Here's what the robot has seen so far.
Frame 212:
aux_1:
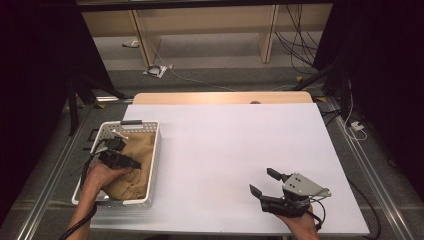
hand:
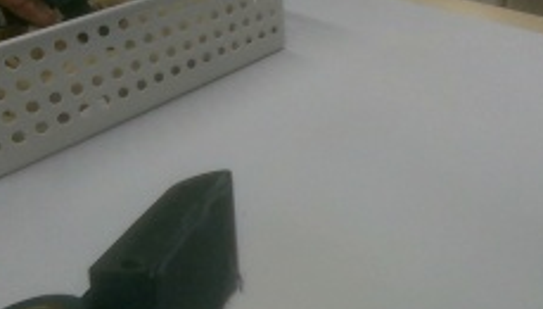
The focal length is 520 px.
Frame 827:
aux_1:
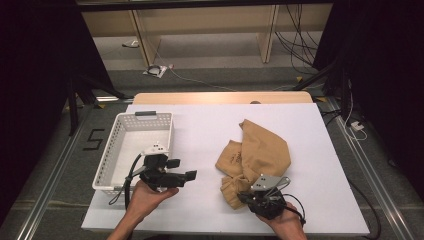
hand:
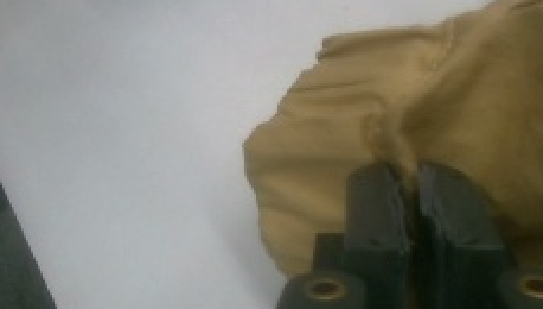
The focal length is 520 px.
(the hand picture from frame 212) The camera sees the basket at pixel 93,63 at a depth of 37.7 cm.
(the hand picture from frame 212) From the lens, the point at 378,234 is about 27.0 cm away.
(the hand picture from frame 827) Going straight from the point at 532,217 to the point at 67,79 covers 19.5 cm.
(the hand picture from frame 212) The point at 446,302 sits 22.6 cm from the camera.
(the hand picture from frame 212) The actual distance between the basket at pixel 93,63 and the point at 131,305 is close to 33.5 cm.
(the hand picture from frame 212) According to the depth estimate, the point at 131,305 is 6.8 cm from the camera.
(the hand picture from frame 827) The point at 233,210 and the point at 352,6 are 10.0 cm apart.
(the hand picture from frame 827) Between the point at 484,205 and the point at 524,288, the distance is 2.1 cm.
